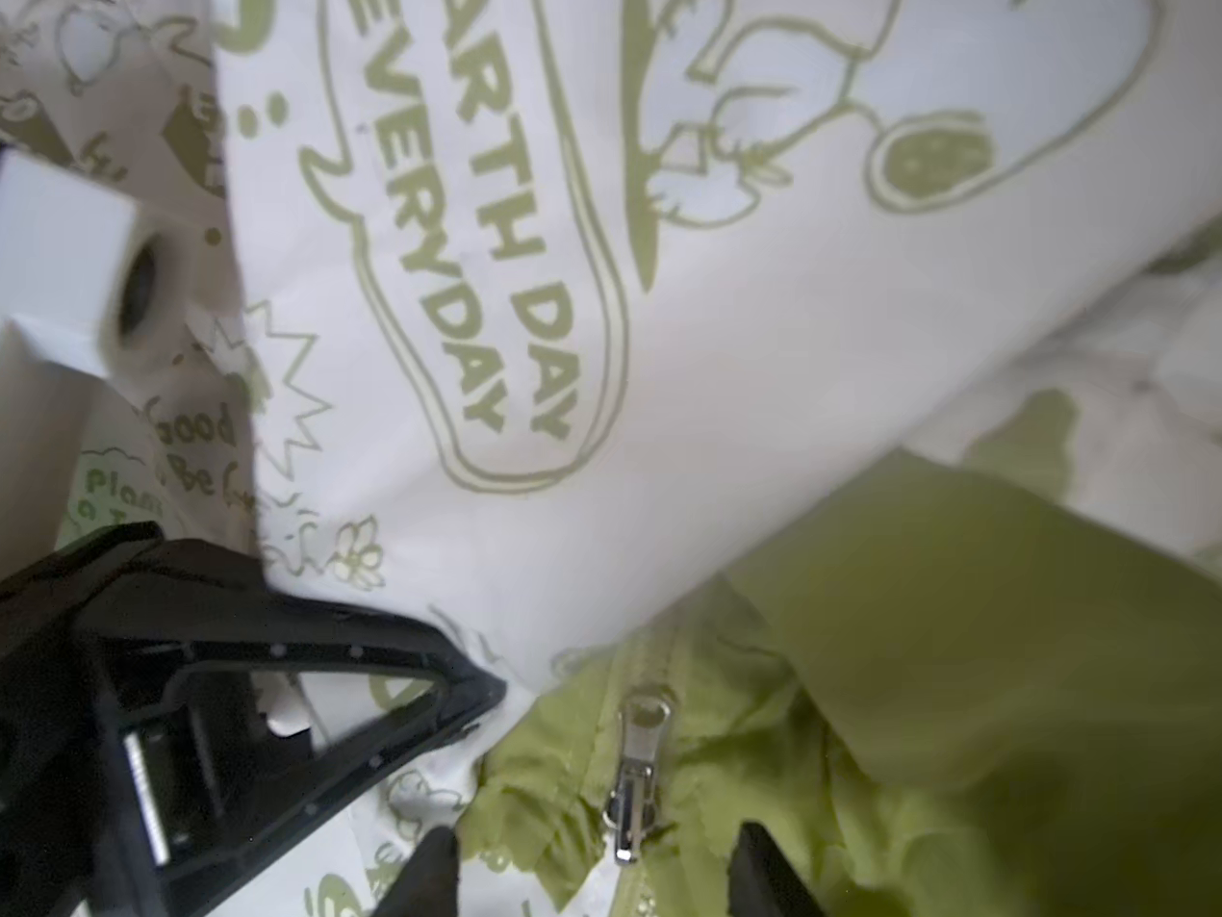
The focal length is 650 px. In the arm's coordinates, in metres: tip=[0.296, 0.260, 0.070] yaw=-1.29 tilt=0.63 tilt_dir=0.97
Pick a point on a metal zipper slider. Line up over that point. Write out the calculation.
Metal zipper slider: at (641, 710)
Where the gripper would land: (685, 753)
Gap right in the image ≈ -0.010 m
Gap up in the image ≈ 0.007 m
Image right, in the arm's axes = (cos(yaw), sin(yaw)) = (cos(-1.29), sin(-1.29)) = (0.277, -0.961)
Image up, in the arm's axes = (-sin(yaw), cos(yaw)) = (0.961, 0.277)
Move = gap right · image right + gap up · image up = -0.010 · (0.277, -0.961) + 0.007 · (0.961, 0.277) = (0.004, 0.012) m
Target = tip + move = (0.296, 0.260) + (0.004, 0.012) = (0.300, 0.272) m
Distance to move = √(0.004² + 0.012²) = 0.013 m
Already lined up (within 0.02 m)? 0.013 < 0.02, so yes
